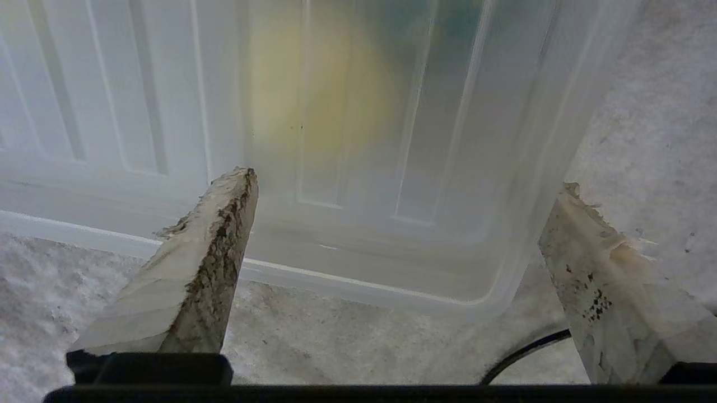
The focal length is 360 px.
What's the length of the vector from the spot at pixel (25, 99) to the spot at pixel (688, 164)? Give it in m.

About 0.348 metres.

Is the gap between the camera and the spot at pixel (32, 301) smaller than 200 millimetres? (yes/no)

No.

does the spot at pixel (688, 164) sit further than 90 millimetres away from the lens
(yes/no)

Yes.

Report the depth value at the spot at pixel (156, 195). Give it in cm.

About 21.5 centimetres.

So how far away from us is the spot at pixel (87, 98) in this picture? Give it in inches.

About 7.5 inches.

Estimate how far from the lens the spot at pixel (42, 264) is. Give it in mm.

About 290 millimetres.

